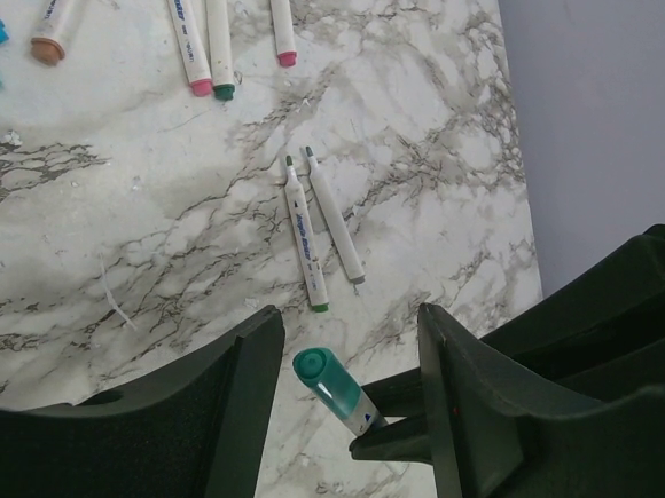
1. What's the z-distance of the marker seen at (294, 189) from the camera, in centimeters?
Roughly 31 cm
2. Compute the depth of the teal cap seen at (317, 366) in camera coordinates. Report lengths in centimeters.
Roughly 13 cm
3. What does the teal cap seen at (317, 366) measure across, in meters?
Roughly 0.01 m
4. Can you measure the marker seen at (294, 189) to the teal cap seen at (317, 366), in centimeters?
Roughly 20 cm
